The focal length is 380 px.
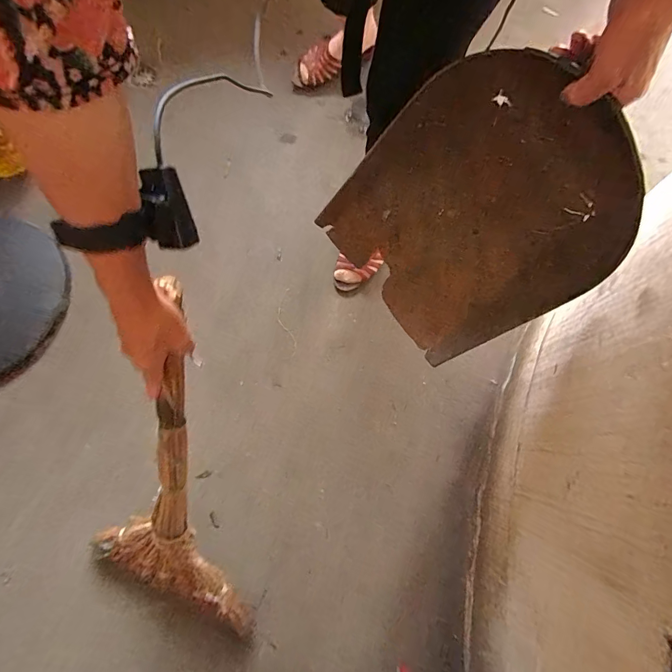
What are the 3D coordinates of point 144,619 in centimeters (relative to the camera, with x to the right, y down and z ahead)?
(-34.2, 50.5, 67.8)

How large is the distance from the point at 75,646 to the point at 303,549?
43.5 cm

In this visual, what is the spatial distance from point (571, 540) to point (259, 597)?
0.55 m

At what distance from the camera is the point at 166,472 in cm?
51.4

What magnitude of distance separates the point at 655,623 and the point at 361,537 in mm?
505

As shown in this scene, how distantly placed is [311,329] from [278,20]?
87.7 centimetres

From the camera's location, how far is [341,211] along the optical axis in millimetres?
493

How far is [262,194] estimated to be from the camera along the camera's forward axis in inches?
35.33

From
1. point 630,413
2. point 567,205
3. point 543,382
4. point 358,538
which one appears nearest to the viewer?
point 630,413

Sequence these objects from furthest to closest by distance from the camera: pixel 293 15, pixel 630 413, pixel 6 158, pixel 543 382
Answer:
pixel 293 15
pixel 6 158
pixel 543 382
pixel 630 413

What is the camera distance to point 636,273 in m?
0.44

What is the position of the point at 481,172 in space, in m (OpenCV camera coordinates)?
(0.188, -0.212, 0.493)

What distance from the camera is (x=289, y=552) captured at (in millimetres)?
714

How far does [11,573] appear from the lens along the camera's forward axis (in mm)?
702

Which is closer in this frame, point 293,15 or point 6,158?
point 6,158

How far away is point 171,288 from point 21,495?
26.18 inches

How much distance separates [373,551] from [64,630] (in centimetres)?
57.7

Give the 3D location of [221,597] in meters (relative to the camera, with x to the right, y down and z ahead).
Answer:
(-0.191, 0.436, 0.633)

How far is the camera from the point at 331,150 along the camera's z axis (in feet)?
3.04

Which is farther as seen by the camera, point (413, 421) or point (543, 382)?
point (413, 421)

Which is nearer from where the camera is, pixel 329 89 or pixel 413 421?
pixel 413 421

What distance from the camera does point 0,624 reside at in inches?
27.13

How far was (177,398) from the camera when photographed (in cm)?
45.9
